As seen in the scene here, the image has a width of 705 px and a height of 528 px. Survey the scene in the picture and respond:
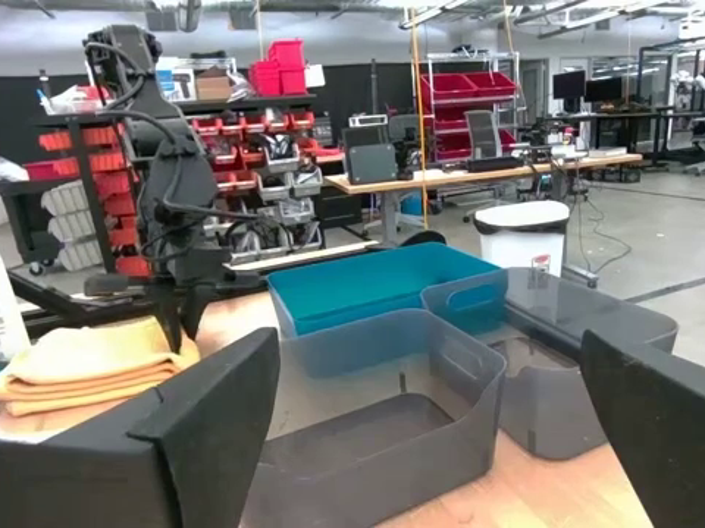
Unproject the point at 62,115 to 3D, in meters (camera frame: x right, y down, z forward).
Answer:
(-1.410, -0.728, 2.425)

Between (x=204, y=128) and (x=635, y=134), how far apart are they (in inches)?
186.12

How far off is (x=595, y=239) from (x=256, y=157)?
273.6 centimetres

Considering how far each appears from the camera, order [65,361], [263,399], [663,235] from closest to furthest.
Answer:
[263,399]
[65,361]
[663,235]

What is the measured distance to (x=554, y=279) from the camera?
467 millimetres

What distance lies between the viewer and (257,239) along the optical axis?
2.418m

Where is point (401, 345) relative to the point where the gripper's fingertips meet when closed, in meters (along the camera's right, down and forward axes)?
(0.026, 0.053, 0.313)

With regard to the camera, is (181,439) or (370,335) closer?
(181,439)

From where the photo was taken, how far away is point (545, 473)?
319 millimetres

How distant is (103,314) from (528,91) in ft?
17.689

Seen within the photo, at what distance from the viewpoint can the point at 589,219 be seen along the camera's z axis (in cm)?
426.8

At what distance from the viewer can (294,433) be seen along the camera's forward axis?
403 millimetres

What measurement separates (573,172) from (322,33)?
125.10 inches

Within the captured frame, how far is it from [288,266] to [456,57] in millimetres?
4656

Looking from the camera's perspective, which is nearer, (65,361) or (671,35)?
(65,361)

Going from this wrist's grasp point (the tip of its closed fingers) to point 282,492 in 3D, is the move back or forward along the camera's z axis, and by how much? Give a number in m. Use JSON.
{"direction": "forward", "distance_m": 0.153}

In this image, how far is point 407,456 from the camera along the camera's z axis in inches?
11.32

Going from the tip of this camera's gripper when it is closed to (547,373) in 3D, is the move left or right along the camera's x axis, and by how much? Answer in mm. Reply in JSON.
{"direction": "right", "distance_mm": 113}

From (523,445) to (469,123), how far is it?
434.8 centimetres

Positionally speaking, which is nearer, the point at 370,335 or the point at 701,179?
the point at 370,335

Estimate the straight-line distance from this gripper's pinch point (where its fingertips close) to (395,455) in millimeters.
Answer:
201

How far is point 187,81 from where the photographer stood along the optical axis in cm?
257.4

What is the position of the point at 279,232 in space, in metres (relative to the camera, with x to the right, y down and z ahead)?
(-0.365, -0.161, 2.468)

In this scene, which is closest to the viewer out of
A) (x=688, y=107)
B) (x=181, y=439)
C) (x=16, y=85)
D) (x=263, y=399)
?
(x=181, y=439)

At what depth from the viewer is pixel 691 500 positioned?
2.71 inches

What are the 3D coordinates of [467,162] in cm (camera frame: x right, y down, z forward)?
(64.7, -57.0, 261.6)

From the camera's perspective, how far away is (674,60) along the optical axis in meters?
4.907
